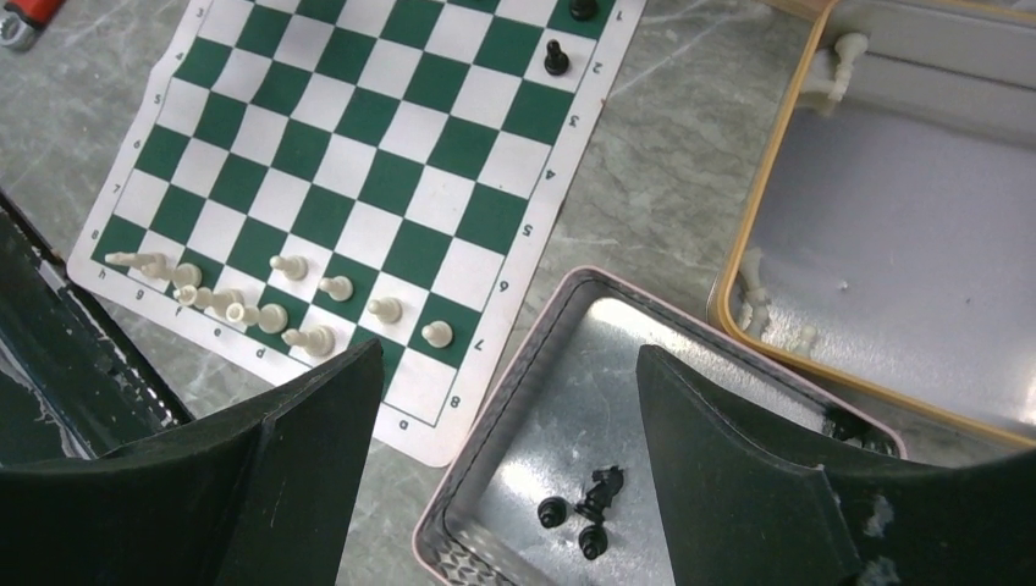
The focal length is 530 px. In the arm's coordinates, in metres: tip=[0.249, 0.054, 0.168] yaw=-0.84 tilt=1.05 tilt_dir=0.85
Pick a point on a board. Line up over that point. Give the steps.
Board: at (357, 137)
Where the gripper would land: (575, 367)
Offset right in the picture ≈ -0.144 m
Offset up in the picture ≈ 0.154 m
Picture right, in the arm's axes = (cos(yaw), sin(yaw)) = (cos(-0.84), sin(-0.84)) = (0.667, -0.745)
Picture up, in the arm's axes = (-sin(yaw), cos(yaw)) = (0.745, 0.667)
Move = offset right × picture right + offset up × picture up = -0.144 × (0.667, -0.745) + 0.154 × (0.745, 0.667) = (0.019, 0.210) m
New position = tip + move = (0.249, 0.054) + (0.019, 0.210) = (0.268, 0.264) m
Length of the move = √(0.019² + 0.210²) = 0.211 m
Lined up already (within 0.02 m)? 0.211 ≥ 0.02, so no
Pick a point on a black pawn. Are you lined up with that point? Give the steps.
Black pawn: at (555, 64)
Where the gripper would land: (575, 367)
Offset right in the picture ≈ -0.008 m
Offset up in the picture ≈ 0.186 m
Picture right, in the arm's axes = (cos(yaw), sin(yaw)) = (cos(-0.84), sin(-0.84)) = (0.667, -0.745)
Picture up, in the arm's axes = (-sin(yaw), cos(yaw)) = (0.745, 0.667)
Move = offset right × picture right + offset up × picture up = -0.008 × (0.667, -0.745) + 0.186 × (0.745, 0.667) = (0.133, 0.130) m
New position = tip + move = (0.249, 0.054) + (0.133, 0.130) = (0.382, 0.184) m
Length of the move = √(0.133² + 0.130²) = 0.186 m
Lined up (within 0.02 m)? 0.186 ≥ 0.02, so no
